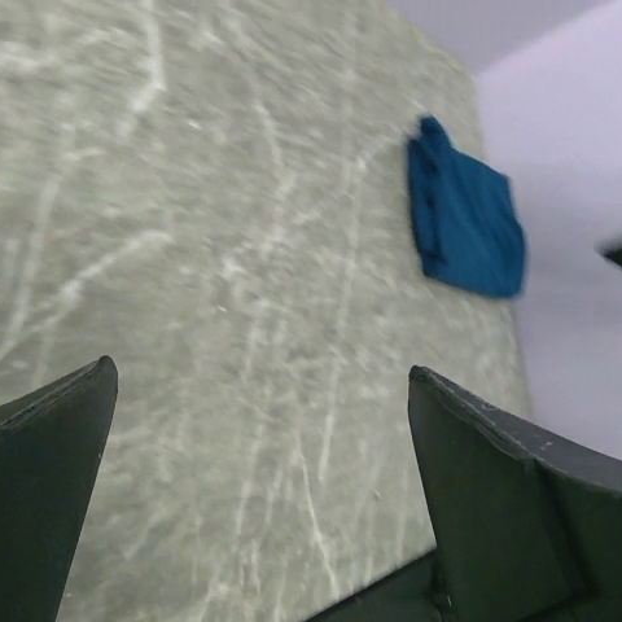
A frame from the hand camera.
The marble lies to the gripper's left.
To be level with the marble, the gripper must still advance 24 cm.
